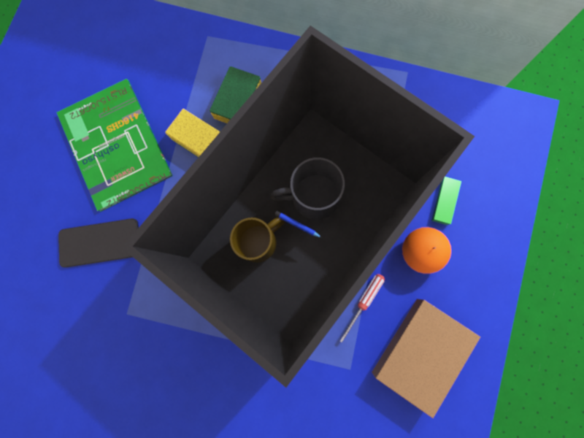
What is the depth value of the phone at (95,242)? Answer in a sentence. Along the camera's viewing axis, the phone at (95,242) is 68.1 cm out.
How far is the spot at pixel (498,374) from the spot at pixel (144,187)? Answer in a sentence. The direct distance between the spot at pixel (498,374) and the spot at pixel (144,187) works out to 70.3 cm.
What depth would a depth sensor at the camera report for the box at (425,356)? Answer in a sentence. Looking through the camera, the box at (425,356) is about 59.0 cm away.
